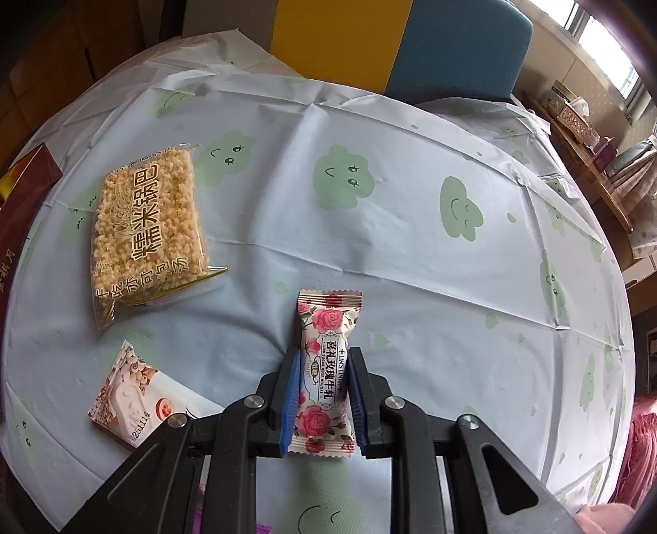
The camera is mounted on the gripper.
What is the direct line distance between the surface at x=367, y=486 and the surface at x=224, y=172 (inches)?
About 8 in.

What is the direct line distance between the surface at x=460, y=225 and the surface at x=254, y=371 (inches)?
About 7 in.

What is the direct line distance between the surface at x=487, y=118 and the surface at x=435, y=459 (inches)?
About 30 in.

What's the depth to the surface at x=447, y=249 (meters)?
0.16 m, roughly.

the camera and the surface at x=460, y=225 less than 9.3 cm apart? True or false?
False

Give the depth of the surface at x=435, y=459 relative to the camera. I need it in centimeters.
Its depth is about 5 cm.

